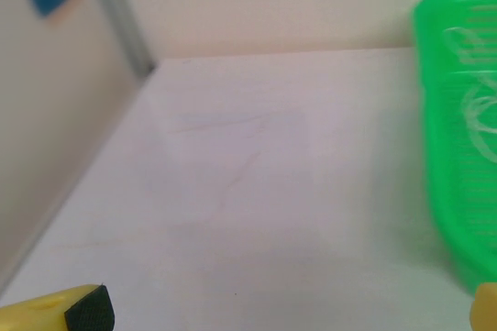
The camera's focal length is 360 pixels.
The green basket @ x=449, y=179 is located 18.1 centimetres from the end effector's fingertips.
